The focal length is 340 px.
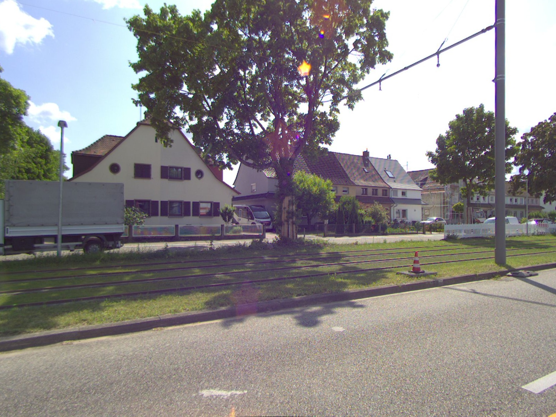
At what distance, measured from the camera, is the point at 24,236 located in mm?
11960

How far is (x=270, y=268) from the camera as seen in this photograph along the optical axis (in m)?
9.82

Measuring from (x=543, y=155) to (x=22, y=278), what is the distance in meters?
42.5

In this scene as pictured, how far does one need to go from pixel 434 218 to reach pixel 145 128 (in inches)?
1407

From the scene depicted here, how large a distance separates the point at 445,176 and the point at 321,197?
40.6 feet

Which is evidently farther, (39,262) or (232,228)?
(232,228)

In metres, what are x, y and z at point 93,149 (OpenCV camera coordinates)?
(-14.64, -4.50, 27.20)

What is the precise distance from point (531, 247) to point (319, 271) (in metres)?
13.6

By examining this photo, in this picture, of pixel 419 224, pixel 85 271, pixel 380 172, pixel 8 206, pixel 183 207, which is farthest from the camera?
pixel 380 172

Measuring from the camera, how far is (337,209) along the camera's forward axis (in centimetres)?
3004

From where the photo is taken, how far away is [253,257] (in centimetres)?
1244

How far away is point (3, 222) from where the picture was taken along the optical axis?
11.6m

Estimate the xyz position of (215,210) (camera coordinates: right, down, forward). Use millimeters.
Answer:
(-5438, 180, 30069)

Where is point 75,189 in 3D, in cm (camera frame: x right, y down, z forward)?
(-758, -68, 1281)

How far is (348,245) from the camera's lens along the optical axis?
55.0 ft

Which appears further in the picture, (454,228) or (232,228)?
(232,228)

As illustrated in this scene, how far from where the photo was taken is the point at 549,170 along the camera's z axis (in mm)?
32969

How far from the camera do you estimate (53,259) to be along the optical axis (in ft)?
35.9

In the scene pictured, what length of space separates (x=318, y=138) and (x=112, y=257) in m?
12.1

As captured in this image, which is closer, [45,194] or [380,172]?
[45,194]

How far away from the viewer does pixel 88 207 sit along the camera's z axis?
13.0 m

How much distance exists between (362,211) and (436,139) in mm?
9445

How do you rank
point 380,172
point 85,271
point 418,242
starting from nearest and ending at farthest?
point 85,271 → point 418,242 → point 380,172
